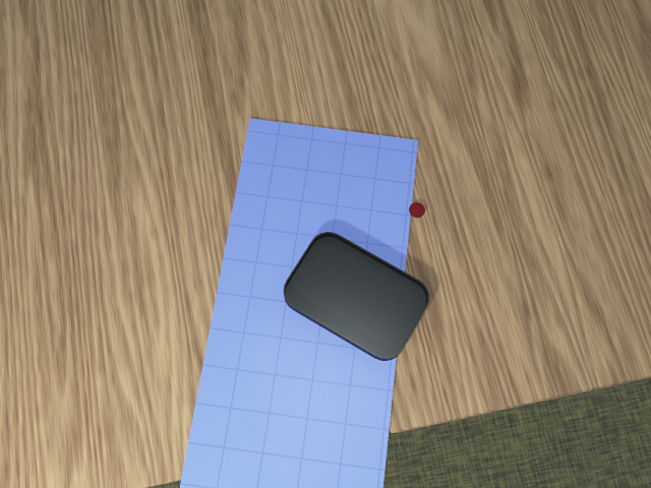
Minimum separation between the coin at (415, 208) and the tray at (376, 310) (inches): 3
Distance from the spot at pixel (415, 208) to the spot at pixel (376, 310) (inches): 6
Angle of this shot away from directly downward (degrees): 19
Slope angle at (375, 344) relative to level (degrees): 0
